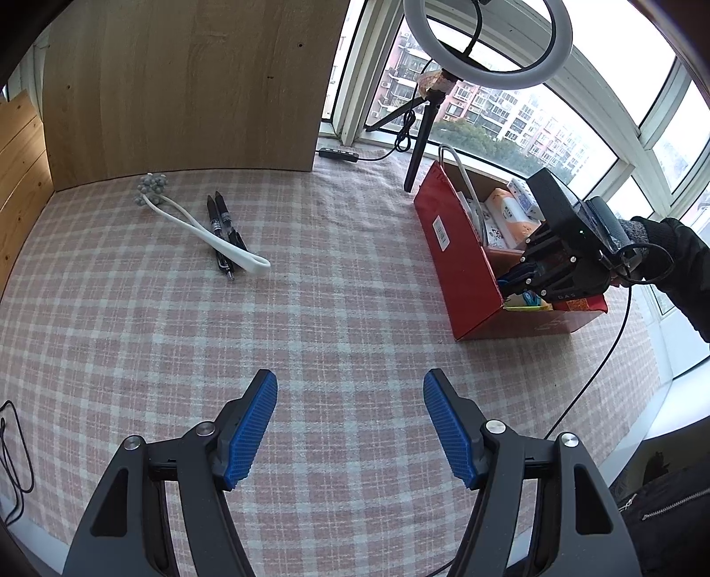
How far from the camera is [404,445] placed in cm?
23.6

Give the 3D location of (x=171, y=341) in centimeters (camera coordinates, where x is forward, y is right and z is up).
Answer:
(22.8, -17.9, -4.0)

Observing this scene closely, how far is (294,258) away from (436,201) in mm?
211

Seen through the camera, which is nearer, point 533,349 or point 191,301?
point 191,301

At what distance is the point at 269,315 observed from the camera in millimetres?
270

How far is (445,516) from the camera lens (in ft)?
0.665

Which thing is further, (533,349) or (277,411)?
(533,349)

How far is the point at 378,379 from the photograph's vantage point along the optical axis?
0.869ft

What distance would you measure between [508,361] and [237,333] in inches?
13.10

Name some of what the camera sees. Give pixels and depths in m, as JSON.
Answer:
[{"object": "white massager", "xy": [195, 222], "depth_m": 0.288}, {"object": "red box", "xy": [457, 266], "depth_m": 0.309}, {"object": "checked tablecloth", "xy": [311, 289], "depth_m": 0.297}]

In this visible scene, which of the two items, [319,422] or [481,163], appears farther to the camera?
[481,163]

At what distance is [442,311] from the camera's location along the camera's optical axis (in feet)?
1.073

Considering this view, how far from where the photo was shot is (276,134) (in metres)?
0.341

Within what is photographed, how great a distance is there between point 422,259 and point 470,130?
41.9 centimetres

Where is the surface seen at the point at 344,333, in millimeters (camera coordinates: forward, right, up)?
(281, -7, -33)

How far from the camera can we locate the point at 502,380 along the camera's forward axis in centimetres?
29.9

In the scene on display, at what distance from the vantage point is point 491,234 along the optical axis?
0.378m

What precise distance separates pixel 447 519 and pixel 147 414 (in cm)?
31.4
